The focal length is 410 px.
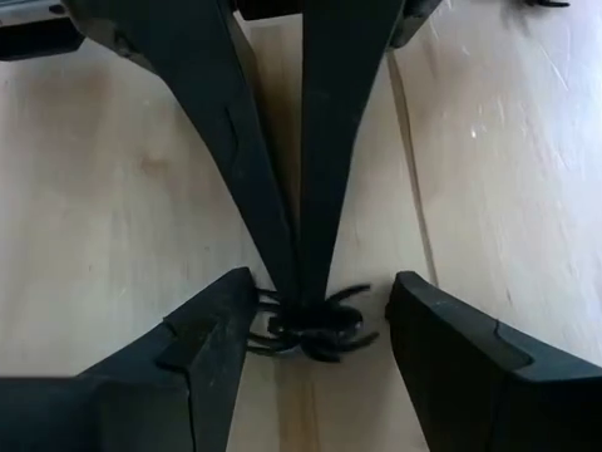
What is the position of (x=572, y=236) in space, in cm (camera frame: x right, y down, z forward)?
(6.0, 0.2, 9.1)

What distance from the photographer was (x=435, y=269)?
0.09 meters

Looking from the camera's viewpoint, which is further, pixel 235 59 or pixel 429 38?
pixel 429 38

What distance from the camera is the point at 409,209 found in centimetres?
9.2

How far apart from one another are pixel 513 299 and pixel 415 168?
0.04m

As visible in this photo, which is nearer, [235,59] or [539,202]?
[235,59]

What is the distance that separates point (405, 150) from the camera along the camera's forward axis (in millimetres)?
96

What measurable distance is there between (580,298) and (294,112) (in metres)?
0.08

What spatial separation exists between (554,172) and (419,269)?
0.04 meters

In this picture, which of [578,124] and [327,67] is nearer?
[327,67]

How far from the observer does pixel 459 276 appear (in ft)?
0.29

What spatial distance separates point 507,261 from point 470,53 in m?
0.05

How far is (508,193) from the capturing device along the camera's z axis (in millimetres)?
93

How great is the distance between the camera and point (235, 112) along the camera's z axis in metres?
0.07

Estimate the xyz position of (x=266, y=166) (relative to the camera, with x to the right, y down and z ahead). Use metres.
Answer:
(-0.006, -0.011, 0.072)

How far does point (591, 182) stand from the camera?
95 mm

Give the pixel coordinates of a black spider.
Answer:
[309,329]

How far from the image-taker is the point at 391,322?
8.7 centimetres
